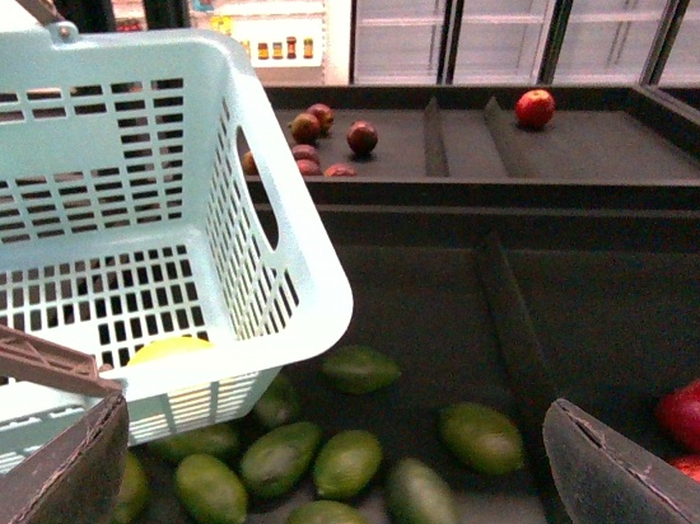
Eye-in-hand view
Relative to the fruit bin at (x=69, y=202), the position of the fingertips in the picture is lower.
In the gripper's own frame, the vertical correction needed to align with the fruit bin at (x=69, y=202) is 8.2 cm down.
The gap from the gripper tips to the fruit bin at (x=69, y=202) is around 42.9 cm.
